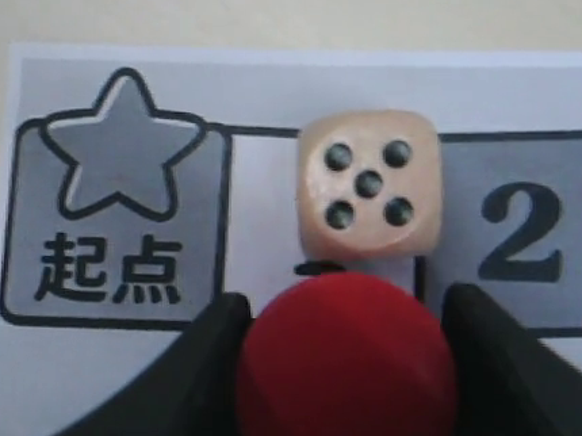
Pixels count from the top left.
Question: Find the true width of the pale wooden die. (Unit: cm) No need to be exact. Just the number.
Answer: 3

